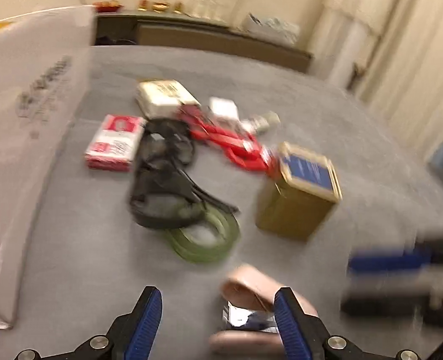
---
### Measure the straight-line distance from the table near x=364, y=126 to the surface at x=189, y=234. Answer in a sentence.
The table near x=364, y=126 and the surface at x=189, y=234 sit about 513 mm from each other.

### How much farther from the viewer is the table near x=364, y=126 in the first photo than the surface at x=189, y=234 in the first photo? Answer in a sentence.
The front-to-back separation from the surface at x=189, y=234 in the first photo back to the table near x=364, y=126 in the first photo is 340 mm.

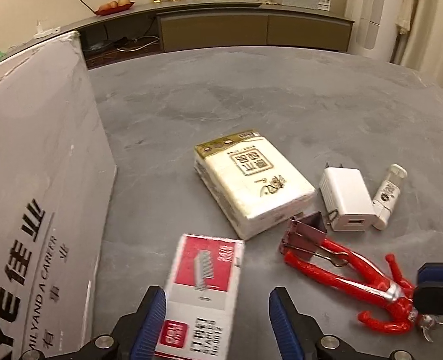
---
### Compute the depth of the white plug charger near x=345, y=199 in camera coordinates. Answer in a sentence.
Along the camera's viewing axis, the white plug charger near x=345, y=199 is 158 mm out.

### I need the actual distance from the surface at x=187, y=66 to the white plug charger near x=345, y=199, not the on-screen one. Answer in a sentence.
Measured in 3D, the distance from the surface at x=187, y=66 to the white plug charger near x=345, y=199 is 308 mm.

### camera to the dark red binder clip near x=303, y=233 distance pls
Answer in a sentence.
The dark red binder clip near x=303, y=233 is at a depth of 136 mm.

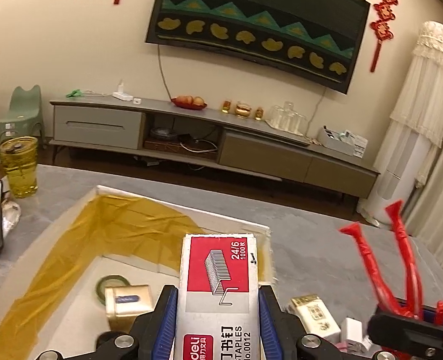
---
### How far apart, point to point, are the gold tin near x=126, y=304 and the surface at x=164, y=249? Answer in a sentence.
The vector from the gold tin near x=126, y=304 to the surface at x=164, y=249 has a length of 101 mm.

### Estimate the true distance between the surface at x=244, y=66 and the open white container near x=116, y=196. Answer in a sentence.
Between the surface at x=244, y=66 and the open white container near x=116, y=196, the distance is 1653 mm.

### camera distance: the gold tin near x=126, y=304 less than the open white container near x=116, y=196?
Yep.

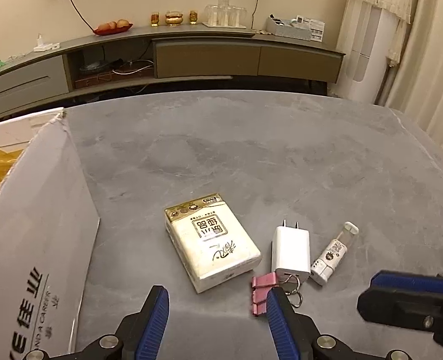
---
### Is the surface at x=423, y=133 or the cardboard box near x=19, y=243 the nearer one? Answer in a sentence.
Of the surface at x=423, y=133 and the cardboard box near x=19, y=243, the camera is closer to the cardboard box near x=19, y=243.

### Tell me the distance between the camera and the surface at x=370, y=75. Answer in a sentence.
From the lens, the surface at x=370, y=75 is about 1510 mm away.

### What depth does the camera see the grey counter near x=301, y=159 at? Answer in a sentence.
The grey counter near x=301, y=159 sits 335 mm from the camera.

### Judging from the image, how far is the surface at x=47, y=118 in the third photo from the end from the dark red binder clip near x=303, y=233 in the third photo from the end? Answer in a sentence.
The 3D distance between the surface at x=47, y=118 in the third photo from the end and the dark red binder clip near x=303, y=233 in the third photo from the end comes to 142 mm.

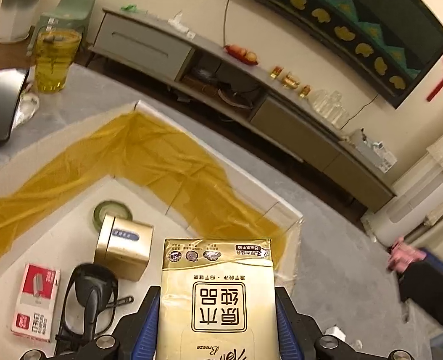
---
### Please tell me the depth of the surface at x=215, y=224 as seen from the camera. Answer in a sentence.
The camera depth at the surface at x=215, y=224 is 310 mm.

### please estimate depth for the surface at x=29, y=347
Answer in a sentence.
From where the picture was taken, the surface at x=29, y=347 is about 140 mm away.

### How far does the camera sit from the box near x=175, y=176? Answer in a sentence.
The image puts the box near x=175, y=176 at a depth of 294 mm.

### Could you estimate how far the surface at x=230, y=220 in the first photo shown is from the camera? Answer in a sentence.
The distance between the lens and the surface at x=230, y=220 in the first photo shown is 187 mm.

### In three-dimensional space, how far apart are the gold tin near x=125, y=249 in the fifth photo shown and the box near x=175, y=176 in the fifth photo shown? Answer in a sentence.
The segment joining the gold tin near x=125, y=249 in the fifth photo shown and the box near x=175, y=176 in the fifth photo shown has a length of 108 mm.

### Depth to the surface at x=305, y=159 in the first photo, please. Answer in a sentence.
The estimated depth of the surface at x=305, y=159 in the first photo from the camera is 197 mm.

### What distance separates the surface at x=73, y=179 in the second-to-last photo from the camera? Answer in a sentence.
The estimated depth of the surface at x=73, y=179 in the second-to-last photo from the camera is 166 mm.

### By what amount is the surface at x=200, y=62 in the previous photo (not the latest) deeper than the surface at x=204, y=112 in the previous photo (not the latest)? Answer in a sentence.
From the viewpoint, the surface at x=200, y=62 in the previous photo (not the latest) is farther than the surface at x=204, y=112 in the previous photo (not the latest) by approximately 916 mm.

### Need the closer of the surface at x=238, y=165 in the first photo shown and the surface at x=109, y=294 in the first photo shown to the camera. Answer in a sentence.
Of the surface at x=238, y=165 in the first photo shown and the surface at x=109, y=294 in the first photo shown, the shallower in depth is the surface at x=109, y=294 in the first photo shown.

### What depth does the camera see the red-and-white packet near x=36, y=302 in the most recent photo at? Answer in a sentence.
From where the picture was taken, the red-and-white packet near x=36, y=302 in the most recent photo is about 162 mm away.

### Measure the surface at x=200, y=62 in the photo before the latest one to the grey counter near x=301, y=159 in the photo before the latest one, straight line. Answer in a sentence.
The surface at x=200, y=62 in the photo before the latest one and the grey counter near x=301, y=159 in the photo before the latest one are 1201 mm apart.

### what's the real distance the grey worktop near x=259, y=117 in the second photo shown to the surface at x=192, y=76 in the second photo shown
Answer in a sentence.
A string stretched from the grey worktop near x=259, y=117 in the second photo shown to the surface at x=192, y=76 in the second photo shown would measure 134 mm.

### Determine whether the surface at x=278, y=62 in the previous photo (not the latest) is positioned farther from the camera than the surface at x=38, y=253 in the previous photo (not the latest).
Yep.

